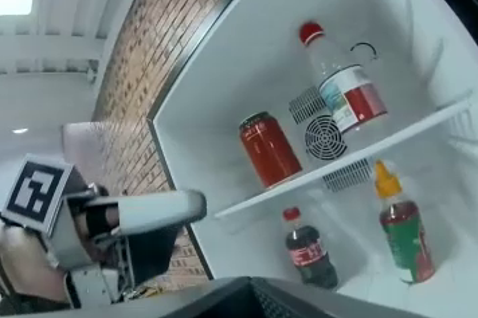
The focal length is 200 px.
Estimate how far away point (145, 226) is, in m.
0.16
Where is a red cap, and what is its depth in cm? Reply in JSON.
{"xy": [310, 30], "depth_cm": 23.0}
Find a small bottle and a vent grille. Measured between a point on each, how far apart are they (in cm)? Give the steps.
Small bottle: at (310, 259), depth ≈ 30.4 cm
Vent grille: at (357, 173), depth ≈ 33.4 cm
Difference across the image ≈ 16.7 cm
Depth difference = 33.4 − 30.4 = 3.0 cm
Distance = √(difference across the image² + depth difference²) = √(16.7² + 3.0²) = 17.0 cm
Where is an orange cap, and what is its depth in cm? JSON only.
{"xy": [388, 185], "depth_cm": 23.1}
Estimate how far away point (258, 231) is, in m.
0.39
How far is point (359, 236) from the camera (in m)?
0.34
